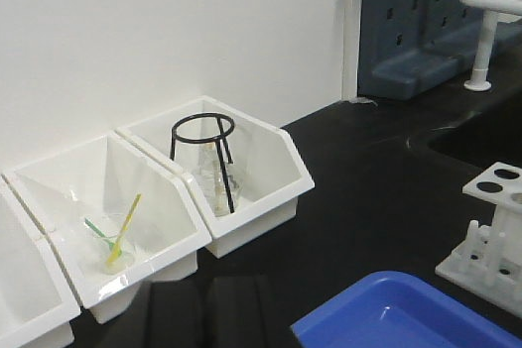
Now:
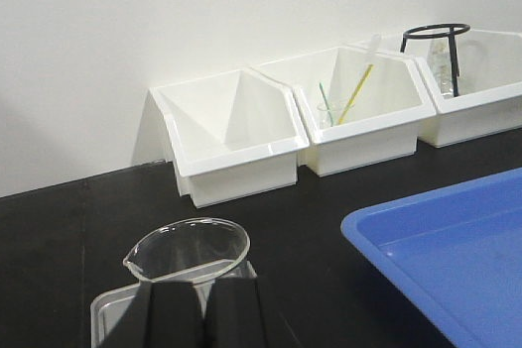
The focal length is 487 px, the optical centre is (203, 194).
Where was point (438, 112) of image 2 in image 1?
[213, 238]
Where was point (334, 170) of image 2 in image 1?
[118, 311]
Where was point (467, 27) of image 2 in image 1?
[232, 124]
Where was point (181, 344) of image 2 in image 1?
on the gripper
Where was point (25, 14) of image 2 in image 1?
out of view
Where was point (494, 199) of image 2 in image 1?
out of view
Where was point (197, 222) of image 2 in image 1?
out of view
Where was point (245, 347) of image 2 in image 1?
on the gripper
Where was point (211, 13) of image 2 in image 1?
out of view
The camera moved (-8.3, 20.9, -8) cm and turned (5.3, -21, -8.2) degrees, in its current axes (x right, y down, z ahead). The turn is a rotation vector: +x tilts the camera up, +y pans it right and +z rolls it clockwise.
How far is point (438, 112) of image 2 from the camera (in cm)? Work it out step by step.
Same point in image 1: (213, 238)
Lens distortion: small
With the camera's turn undone = (213, 238) rotated by (-5.3, 21, 8.2) degrees = (392, 304)
Disparity in y = 304 - 112 = 192 px
Pixels from centre = 304 - 194 = 110 px
Depth = (focal length * move down - pixels from centre * move ahead) / disparity = (487 * 20.9 - 110 * (-8)) / 192 = (10178.3 - (-880)) / 192 = 11058.3 / 192 = 57.6 cm
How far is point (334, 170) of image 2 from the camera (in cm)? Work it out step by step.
Same point in image 1: (118, 311)
Lens distortion: small
With the camera's turn undone = (118, 311) rotated by (-5.3, 21, 8.2) degrees = (278, 359)
Disparity in y = 359 - 170 = 189 px
Pixels from centre = 359 - 194 = 165 px
Depth = (focal length * move down - pixels from centre * move ahead) / disparity = (487 * 20.9 - 165 * (-8)) / 189 = (10178.3 - (-1320)) / 189 = 11498.3 / 189 = 60.8 cm
